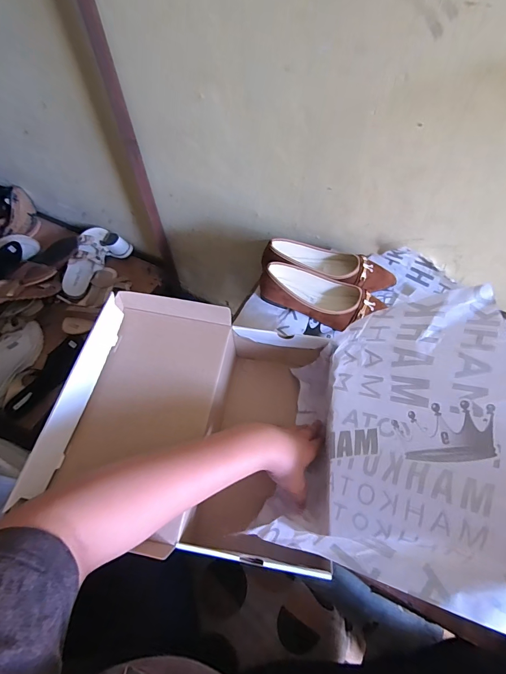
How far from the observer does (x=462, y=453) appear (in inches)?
12.68

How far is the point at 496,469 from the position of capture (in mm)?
302

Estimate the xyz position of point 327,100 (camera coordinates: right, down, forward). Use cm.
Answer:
(11.0, -34.7, 50.1)

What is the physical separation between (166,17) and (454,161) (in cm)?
48.4

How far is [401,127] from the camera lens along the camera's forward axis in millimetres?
477

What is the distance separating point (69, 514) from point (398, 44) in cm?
60.3

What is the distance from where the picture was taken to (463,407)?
1.080 ft

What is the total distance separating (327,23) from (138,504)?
0.594 m

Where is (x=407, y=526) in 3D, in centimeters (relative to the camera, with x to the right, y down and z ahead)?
(14.5, 17.7, 32.1)

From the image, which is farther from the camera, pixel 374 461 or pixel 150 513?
pixel 374 461

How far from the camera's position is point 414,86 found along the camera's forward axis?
0.434m

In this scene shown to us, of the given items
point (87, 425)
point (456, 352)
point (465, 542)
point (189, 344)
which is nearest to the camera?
point (465, 542)

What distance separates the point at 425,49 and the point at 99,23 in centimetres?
52.8

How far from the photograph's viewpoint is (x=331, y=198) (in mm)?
614

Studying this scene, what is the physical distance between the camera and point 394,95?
0.454 metres

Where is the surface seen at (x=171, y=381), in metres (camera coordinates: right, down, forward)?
(-0.109, 0.060, 0.457)

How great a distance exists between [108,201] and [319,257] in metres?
0.690

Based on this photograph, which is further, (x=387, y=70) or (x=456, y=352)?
(x=387, y=70)

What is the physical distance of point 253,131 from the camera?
59.6 cm

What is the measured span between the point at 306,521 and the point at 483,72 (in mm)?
549

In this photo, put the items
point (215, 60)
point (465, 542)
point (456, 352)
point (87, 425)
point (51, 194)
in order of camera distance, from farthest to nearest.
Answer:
1. point (51, 194)
2. point (215, 60)
3. point (87, 425)
4. point (456, 352)
5. point (465, 542)

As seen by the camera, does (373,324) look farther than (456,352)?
Yes

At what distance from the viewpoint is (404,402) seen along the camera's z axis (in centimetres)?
38.0
